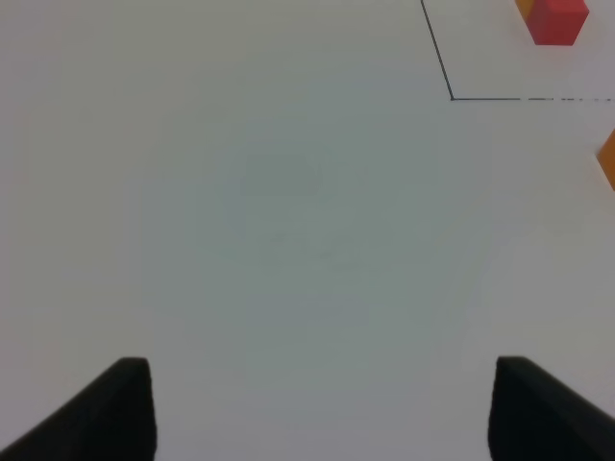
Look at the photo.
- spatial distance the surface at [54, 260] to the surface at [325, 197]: 199 mm.
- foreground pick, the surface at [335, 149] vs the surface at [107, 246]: The surface at [107, 246].
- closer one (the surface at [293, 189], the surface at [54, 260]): The surface at [54, 260].
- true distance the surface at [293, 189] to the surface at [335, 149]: 60 mm.
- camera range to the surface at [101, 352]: 358 mm.
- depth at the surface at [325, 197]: 454 mm.
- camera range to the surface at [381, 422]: 346 mm.
